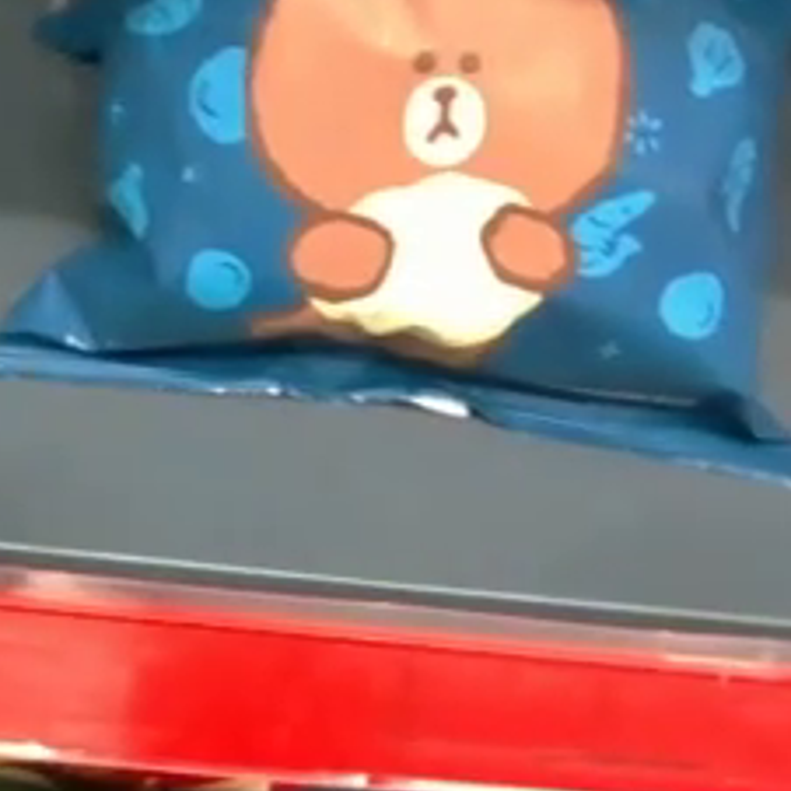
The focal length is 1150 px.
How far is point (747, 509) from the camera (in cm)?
29.9
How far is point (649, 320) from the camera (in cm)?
28.5
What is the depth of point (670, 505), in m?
0.297
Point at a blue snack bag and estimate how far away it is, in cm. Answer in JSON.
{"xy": [442, 5], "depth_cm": 24.9}
